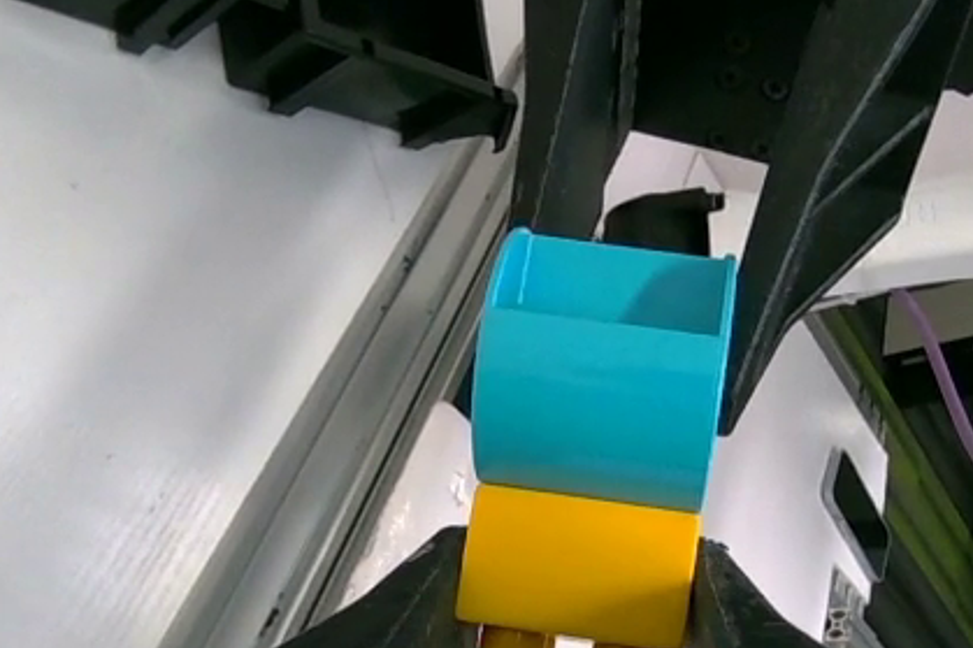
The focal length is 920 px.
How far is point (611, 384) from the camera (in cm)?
12.4
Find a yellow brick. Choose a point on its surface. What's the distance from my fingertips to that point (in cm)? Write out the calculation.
Where the fingertips would meet: at (578, 556), depth ≈ 14.9 cm
Yellow brick: at (570, 570), depth ≈ 13.1 cm
Forward = object depth - fingertip depth = 13.1 - 14.9 = -1.8 cm
Right of the fingertips ≈ 0.0 cm
Down from the fingertips ≈ 0.0 cm
Straight-line distance = sqrt(forward^2 + right^2 + down^2) = sqrt((-1.8)^2 + 0.0^2 + 0.0^2) = 1.8 cm
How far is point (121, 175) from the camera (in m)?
0.40
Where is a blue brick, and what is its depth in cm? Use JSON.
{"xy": [597, 389], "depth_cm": 12.4}
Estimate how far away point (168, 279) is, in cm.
41.2
